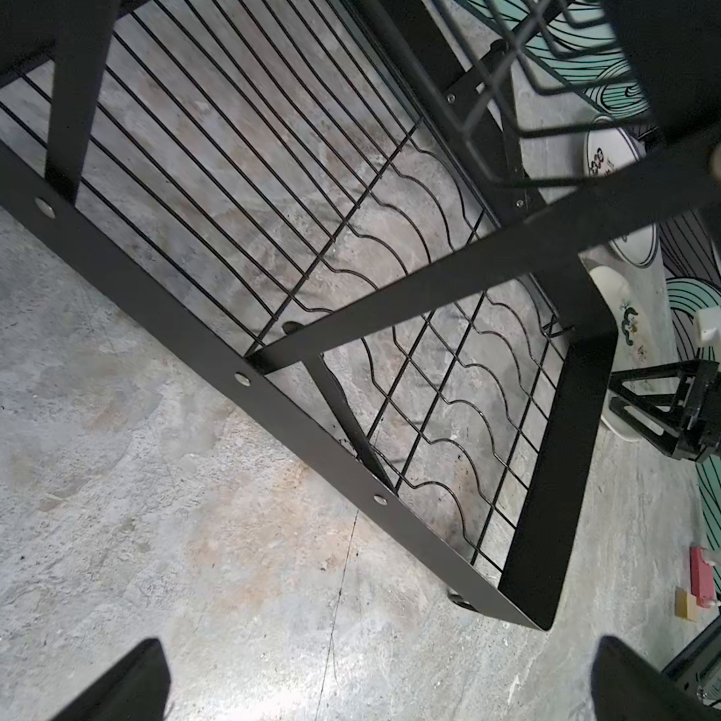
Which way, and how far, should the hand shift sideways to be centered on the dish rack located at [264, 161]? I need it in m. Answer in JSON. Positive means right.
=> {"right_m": -0.071}
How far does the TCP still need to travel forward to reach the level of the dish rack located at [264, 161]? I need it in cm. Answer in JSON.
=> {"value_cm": 25.9}
